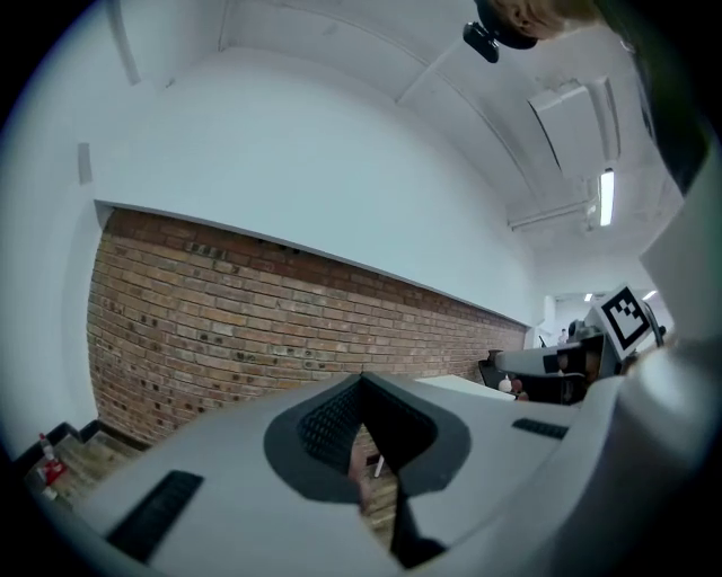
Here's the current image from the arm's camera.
**Question:** Where along the depth axis is the point at (x=469, y=290), counting from the camera? Tell me briefly.
**Answer:** Close to 131.0 centimetres.

**Question:** Straight-line distance, the point at (x=480, y=196) to the point at (x=293, y=284)? Tell me briefly.
**Answer:** It's about 213.4 centimetres.

**Question:** Estimate the distance from the camera to the point at (x=388, y=219). Tell me briefly.
**Answer:** 93.2 centimetres.

**Question:** Of the point at (x=510, y=200) and the point at (x=300, y=200), which is a longer way from the camera? Tell me briefly.
**Answer:** The point at (x=510, y=200), I'd say.

**Question:** camera to the point at (x=370, y=260) distance pls
Tell me briefly.
**Answer:** Its depth is about 87.0 centimetres.

